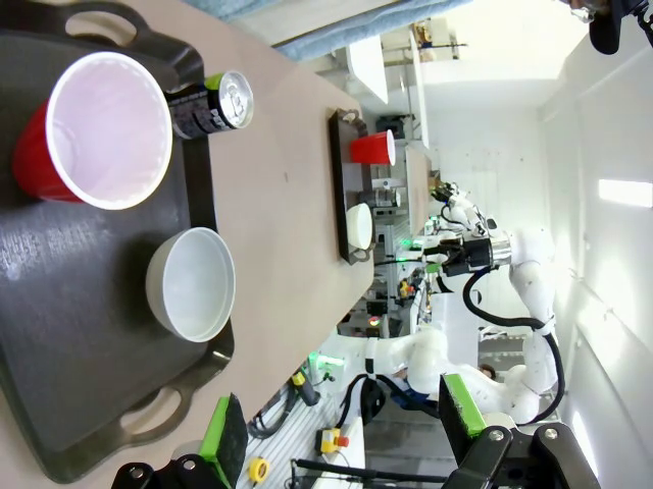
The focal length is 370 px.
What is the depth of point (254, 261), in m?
0.56
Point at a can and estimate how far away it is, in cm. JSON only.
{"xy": [218, 104], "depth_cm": 32.6}
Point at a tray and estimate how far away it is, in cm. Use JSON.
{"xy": [87, 356], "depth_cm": 28.3}
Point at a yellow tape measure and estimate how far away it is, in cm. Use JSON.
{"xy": [259, 468], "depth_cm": 77.1}
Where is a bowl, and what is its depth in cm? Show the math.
Position in the image: (191, 272)
Edges: (190, 229), (190, 340)
Span in pixels = 340 − 229 = 111 px
True span ≈ 10.9 cm
Distance = focal length × true span ÷ span in pixels = 370 × 10.9 ÷ 111 = 36.3 cm
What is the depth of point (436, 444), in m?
3.42
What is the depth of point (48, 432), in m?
0.23
